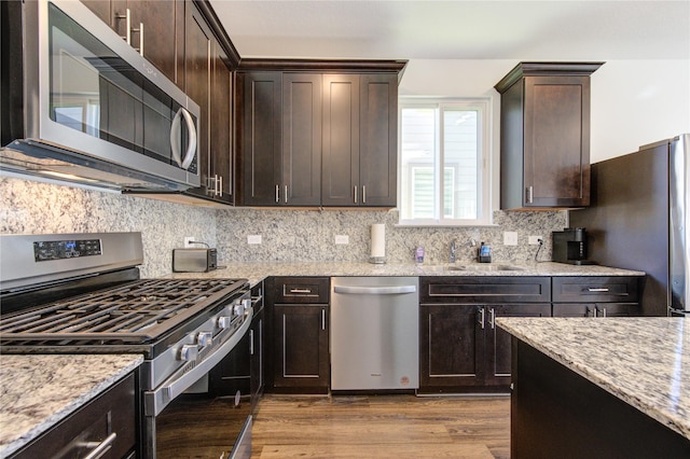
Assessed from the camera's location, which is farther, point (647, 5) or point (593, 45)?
point (593, 45)

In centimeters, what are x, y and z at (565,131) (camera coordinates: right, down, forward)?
(176, -78, 256)

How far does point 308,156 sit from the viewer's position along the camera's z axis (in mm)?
2502

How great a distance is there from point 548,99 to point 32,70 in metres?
3.02

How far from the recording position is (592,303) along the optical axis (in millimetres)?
2287

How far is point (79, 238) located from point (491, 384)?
2.57 m

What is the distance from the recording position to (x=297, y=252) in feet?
9.32

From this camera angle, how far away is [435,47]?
8.70ft

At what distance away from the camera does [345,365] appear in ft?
7.44

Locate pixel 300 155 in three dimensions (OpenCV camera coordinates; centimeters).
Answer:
(-35, -58, 250)

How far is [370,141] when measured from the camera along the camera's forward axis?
2500 mm

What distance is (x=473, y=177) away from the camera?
2.97 meters

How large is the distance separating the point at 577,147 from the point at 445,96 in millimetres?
1139

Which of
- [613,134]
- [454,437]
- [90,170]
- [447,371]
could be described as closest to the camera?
[90,170]

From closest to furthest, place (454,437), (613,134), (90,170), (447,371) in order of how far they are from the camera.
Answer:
(90,170) → (454,437) → (447,371) → (613,134)

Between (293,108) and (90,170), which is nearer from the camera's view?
(90,170)

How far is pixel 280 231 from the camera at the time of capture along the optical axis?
2846 mm

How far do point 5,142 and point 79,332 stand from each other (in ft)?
1.61

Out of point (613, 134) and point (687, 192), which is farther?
point (613, 134)

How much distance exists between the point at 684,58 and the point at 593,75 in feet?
2.56

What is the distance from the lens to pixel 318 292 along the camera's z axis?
2285 mm

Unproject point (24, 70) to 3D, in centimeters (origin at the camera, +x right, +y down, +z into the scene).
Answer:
(-73, -36, 74)

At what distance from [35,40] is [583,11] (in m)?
2.95
